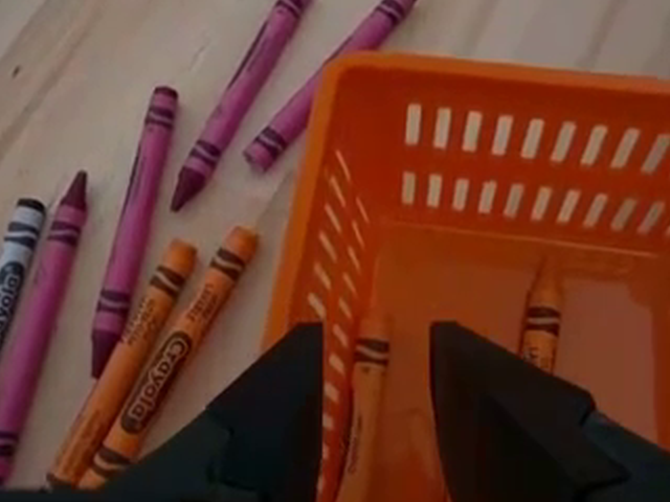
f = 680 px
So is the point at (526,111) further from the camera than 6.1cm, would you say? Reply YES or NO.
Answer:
YES
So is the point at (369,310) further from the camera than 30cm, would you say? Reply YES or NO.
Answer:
NO
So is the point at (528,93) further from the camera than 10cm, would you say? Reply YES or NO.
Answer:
YES
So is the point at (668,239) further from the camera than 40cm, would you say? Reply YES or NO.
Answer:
NO
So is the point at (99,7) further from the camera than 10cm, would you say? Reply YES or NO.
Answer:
YES
